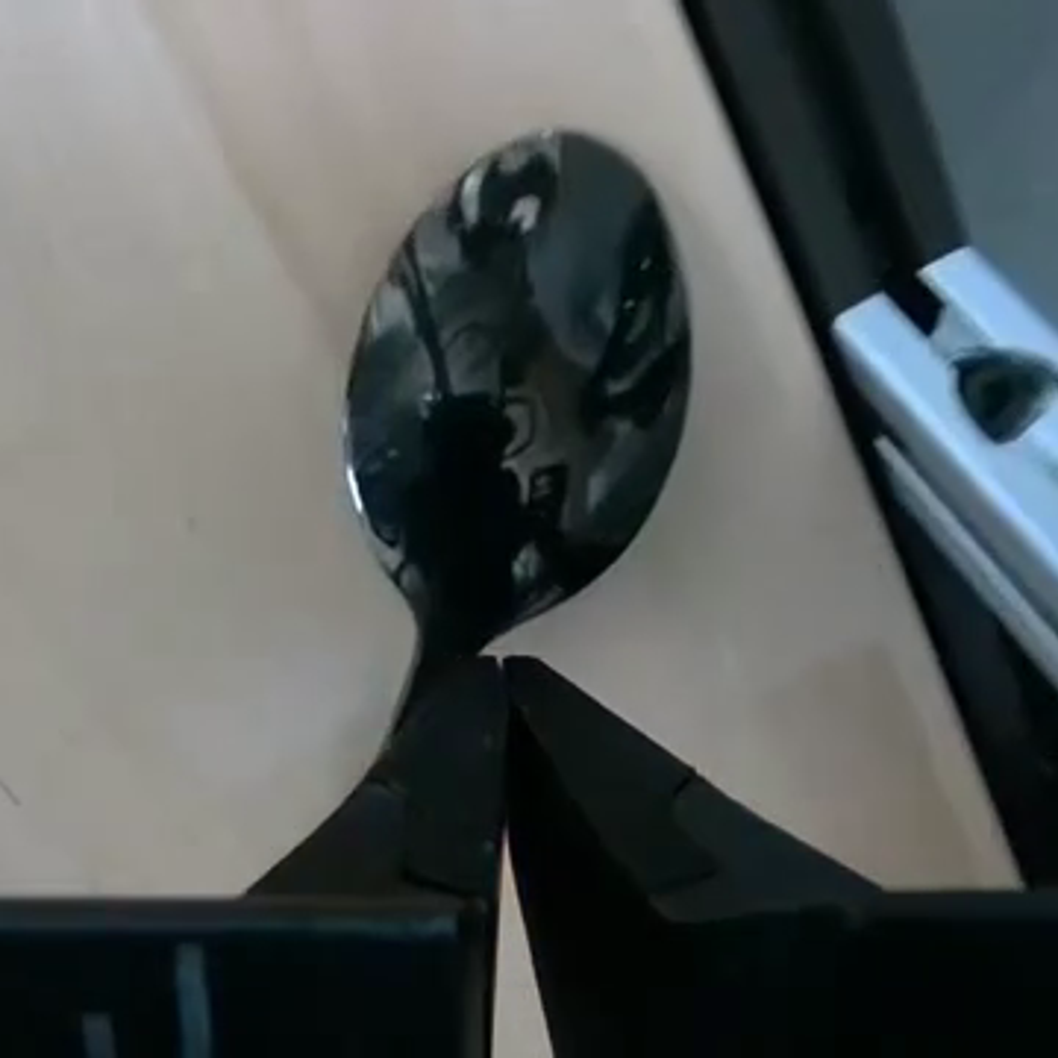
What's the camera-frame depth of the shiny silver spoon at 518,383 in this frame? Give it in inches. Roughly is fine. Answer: approximately 4 inches
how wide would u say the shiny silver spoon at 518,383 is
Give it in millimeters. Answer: approximately 43 millimeters
